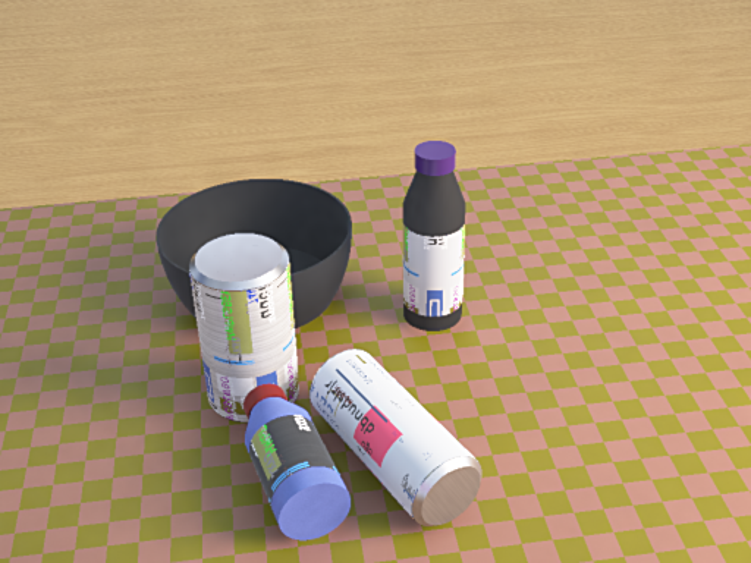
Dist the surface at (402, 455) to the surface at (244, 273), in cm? About 15.5 cm.
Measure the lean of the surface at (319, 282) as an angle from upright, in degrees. About 7°.
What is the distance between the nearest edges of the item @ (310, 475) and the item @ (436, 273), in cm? About 14.1 cm.
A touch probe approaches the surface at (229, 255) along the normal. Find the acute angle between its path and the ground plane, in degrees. About 90°.
